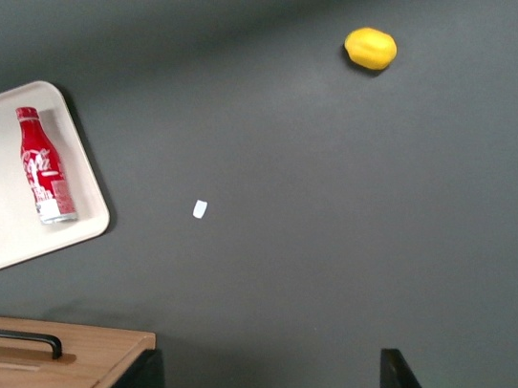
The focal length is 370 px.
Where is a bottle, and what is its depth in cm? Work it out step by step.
Pixel: (43, 167)
Edges: (24, 107), (59, 221)
Apparent span = √((59 - 24)² + (221 - 107)²) = 119 px
True span ≈ 18.6 cm
Depth = focal length × true span / apparent span = 370 × 18.6 / 119 = 57.8 cm
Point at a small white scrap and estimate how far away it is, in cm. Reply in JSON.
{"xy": [201, 205], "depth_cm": 63.8}
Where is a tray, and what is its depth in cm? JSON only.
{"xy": [13, 234], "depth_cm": 63.9}
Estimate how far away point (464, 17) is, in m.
0.604
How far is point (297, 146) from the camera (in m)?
0.627
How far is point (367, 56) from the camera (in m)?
0.574
